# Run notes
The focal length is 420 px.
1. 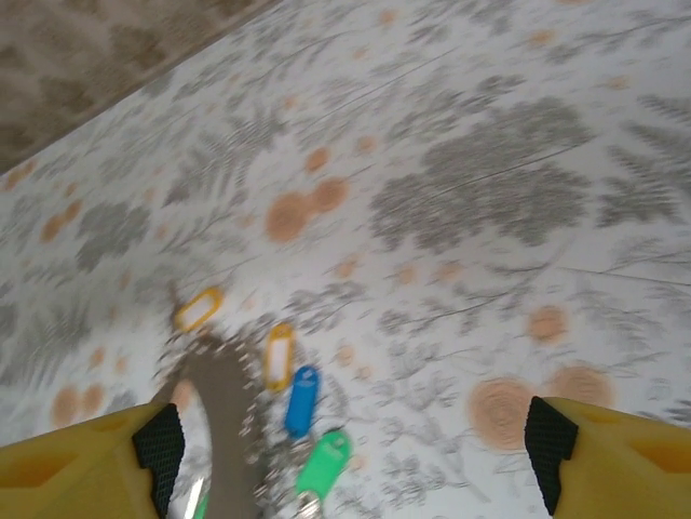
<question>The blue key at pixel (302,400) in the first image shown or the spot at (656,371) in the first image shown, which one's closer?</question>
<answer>spot at (656,371) in the first image shown</answer>
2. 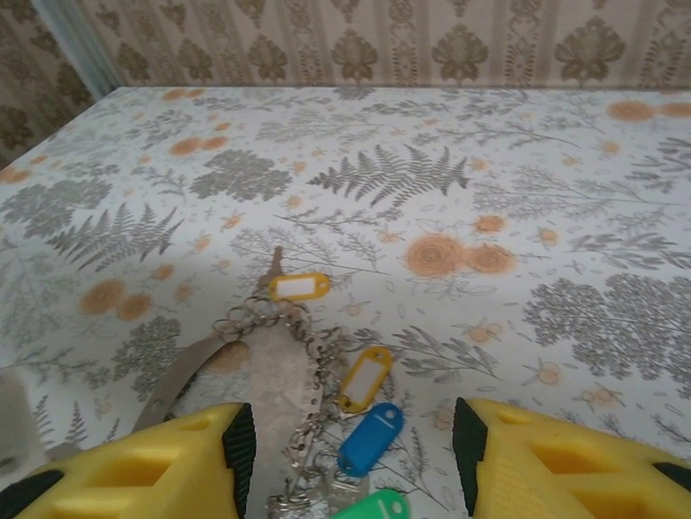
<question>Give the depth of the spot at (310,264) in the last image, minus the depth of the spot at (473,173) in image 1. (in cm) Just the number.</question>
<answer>6.1</answer>
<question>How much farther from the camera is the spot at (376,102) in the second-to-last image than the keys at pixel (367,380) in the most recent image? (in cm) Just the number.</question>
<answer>8.2</answer>
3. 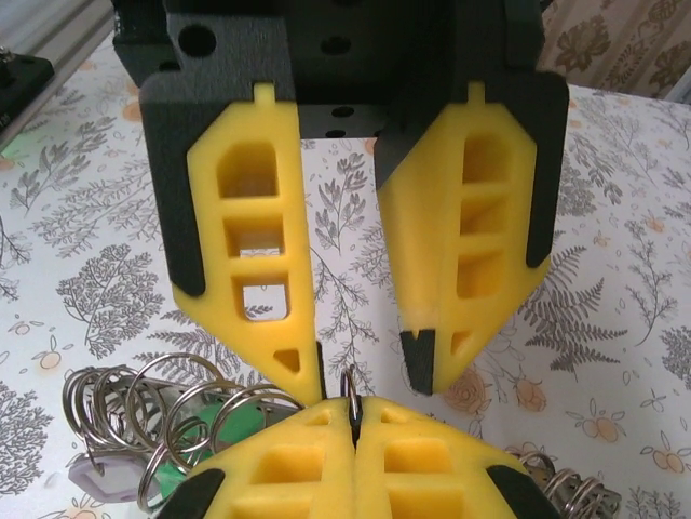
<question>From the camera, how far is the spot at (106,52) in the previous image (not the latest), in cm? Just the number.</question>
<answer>73.9</answer>
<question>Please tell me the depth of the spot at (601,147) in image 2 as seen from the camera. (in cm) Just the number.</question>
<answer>38.4</answer>
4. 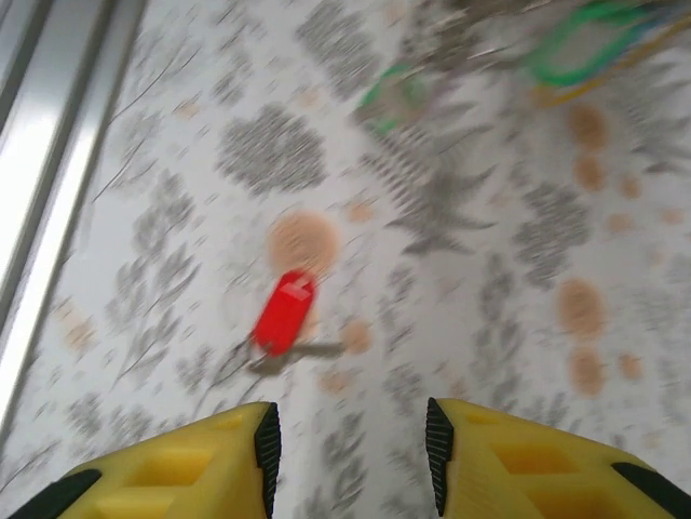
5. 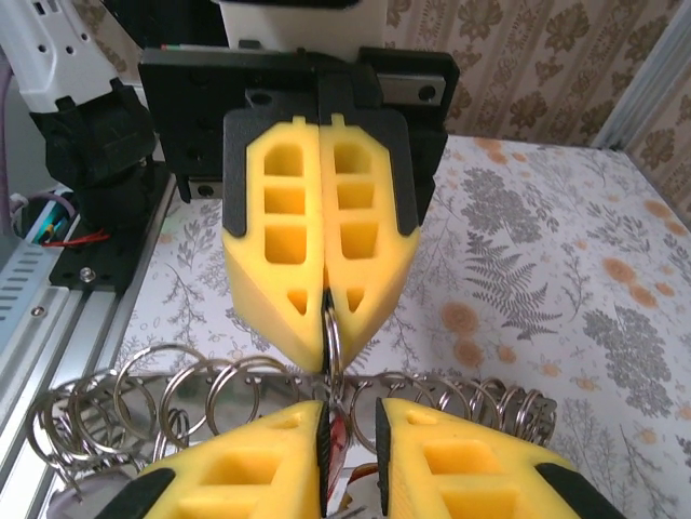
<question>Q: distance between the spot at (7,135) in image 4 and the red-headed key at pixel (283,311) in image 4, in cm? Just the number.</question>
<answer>16.4</answer>
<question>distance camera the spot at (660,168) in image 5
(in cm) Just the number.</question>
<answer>69.6</answer>
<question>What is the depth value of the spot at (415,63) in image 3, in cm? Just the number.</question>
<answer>9.8</answer>
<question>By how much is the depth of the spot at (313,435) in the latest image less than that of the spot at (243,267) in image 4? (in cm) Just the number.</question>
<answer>15.4</answer>
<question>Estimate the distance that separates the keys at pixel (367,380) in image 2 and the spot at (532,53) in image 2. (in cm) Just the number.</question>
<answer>43.2</answer>
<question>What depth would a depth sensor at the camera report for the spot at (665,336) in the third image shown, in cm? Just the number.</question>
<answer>28.0</answer>
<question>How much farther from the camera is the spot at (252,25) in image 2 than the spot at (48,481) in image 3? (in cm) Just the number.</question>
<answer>41.5</answer>
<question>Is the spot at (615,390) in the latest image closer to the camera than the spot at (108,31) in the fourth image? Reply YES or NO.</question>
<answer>NO.</answer>
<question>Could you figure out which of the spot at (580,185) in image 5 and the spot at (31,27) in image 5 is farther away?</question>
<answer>spot at (580,185) in image 5</answer>
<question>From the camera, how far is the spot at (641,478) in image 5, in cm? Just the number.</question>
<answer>34.9</answer>
